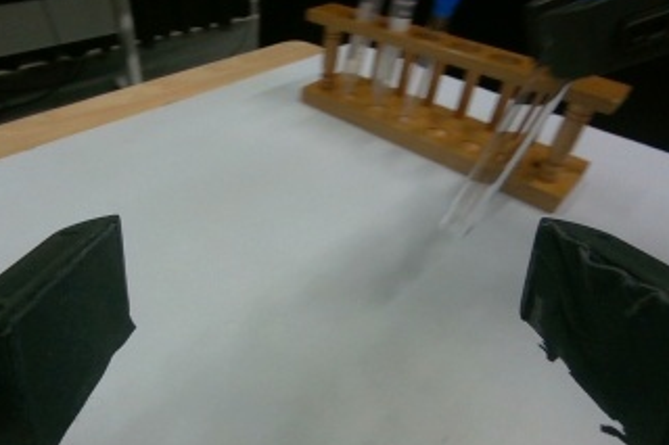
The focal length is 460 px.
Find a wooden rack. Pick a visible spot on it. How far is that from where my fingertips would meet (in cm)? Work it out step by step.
Where the fingertips would meet: at (321, 252), depth ~ 11.4 cm
Wooden rack: at (437, 132), depth ~ 37.1 cm
Ahead = object depth - fingertip depth = 37.1 - 11.4 = 25.7 cm
Right of the fingertips ~ 11.7 cm
Down from the fingertips ~ -8.1 cm
Total distance = sqrt(ahead**2 + right**2 + down**2) = sqrt(25.7**2 + 11.7**2 + (-8.1)**2) = 29.4 cm
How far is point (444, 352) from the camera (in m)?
0.229
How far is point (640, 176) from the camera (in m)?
0.363
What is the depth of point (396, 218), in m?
0.309
